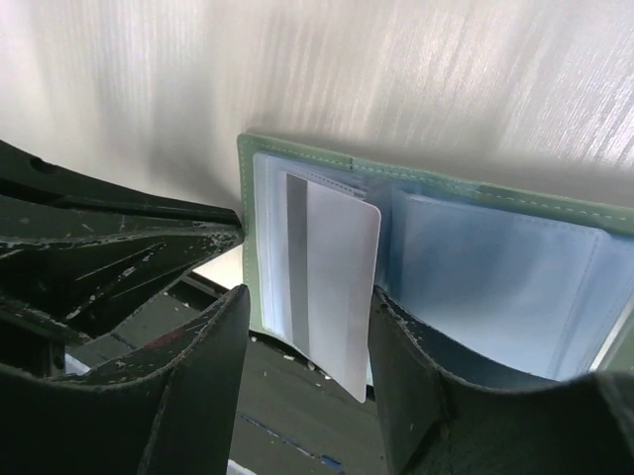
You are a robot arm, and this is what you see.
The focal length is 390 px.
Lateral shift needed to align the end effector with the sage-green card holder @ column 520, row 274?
Roughly 6.6 cm to the right.
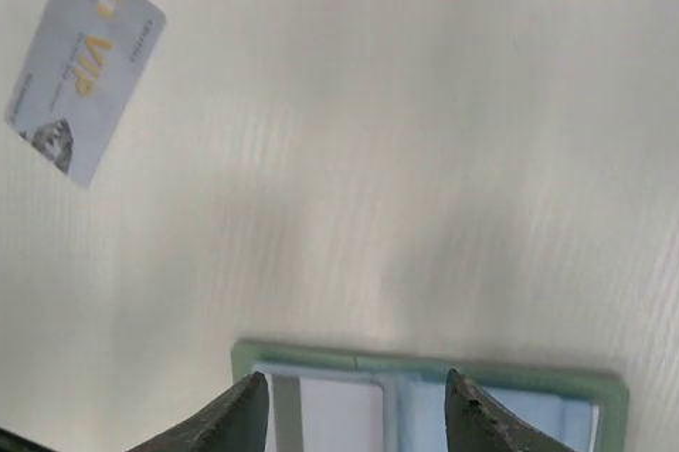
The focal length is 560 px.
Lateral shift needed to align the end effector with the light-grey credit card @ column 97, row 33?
Roughly 11.0 cm to the left.
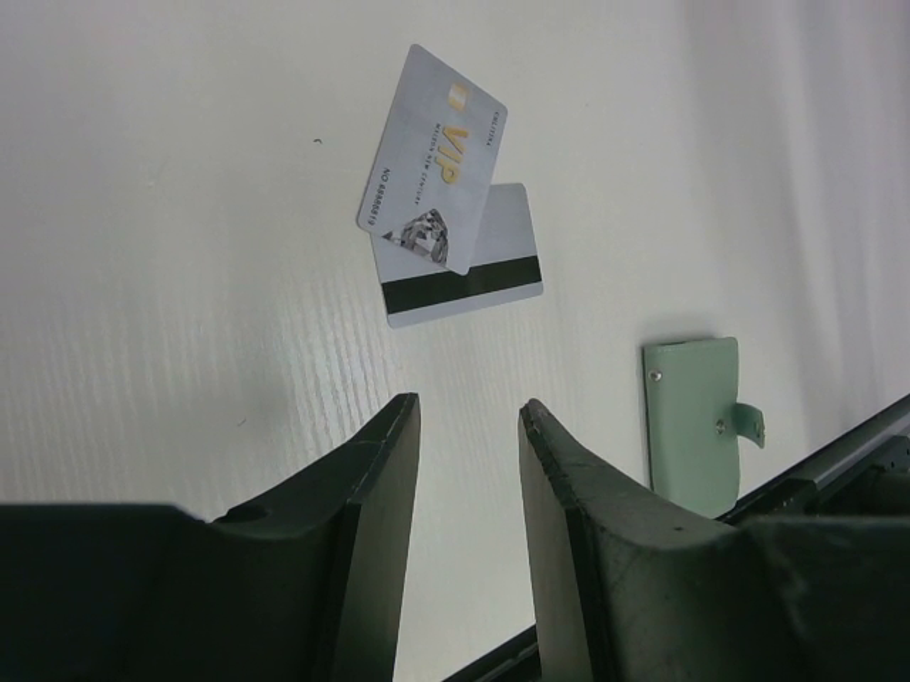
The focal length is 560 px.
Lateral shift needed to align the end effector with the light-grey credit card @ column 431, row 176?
Roughly 1.5 cm to the left.
